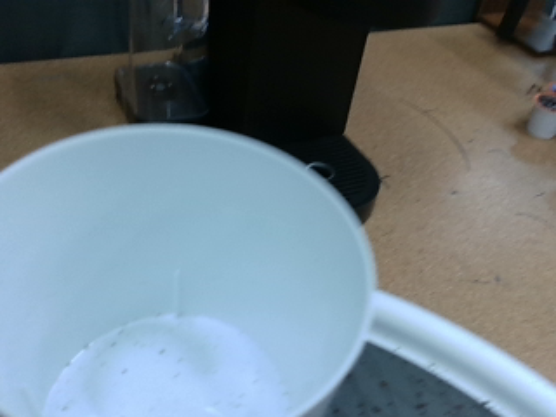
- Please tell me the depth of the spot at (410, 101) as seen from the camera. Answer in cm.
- about 70.5 centimeters
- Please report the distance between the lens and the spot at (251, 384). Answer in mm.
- about 148 millimeters
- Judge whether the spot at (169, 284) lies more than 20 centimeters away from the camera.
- no
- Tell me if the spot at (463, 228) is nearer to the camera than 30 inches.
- yes
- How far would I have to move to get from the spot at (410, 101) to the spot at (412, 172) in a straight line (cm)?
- about 16.4 centimeters
